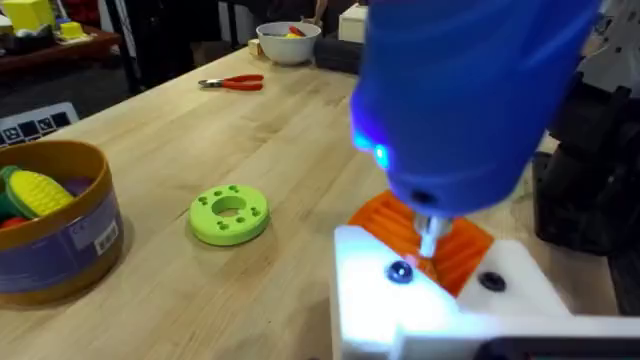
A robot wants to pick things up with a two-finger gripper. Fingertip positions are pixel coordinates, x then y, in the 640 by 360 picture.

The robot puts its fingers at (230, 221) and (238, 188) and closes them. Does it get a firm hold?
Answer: Yes

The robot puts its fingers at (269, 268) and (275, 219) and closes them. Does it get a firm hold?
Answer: No

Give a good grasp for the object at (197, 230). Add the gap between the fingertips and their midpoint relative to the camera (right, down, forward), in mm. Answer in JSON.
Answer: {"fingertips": [[216, 261], [231, 214]], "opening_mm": 71, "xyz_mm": [-100, 57, 395]}

